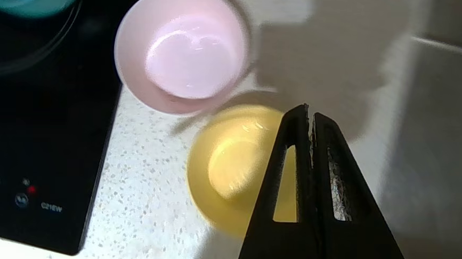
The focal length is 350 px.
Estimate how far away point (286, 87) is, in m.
0.368
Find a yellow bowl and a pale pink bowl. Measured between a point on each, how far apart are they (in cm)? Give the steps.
Yellow bowl: pixel (230, 153), depth ≈ 36.5 cm
Pale pink bowl: pixel (180, 51), depth ≈ 36.5 cm
Difference across the image ≈ 12.1 cm
Depth difference = 36.5 − 36.5 = 0.0 cm
Total distance = √(difference across the image² + depth difference²) = √(12.1² + 0.0²) = 12.1 cm
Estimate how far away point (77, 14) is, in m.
0.362
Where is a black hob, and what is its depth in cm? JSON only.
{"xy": [26, 84], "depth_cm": 35.9}
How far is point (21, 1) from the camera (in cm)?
31.5
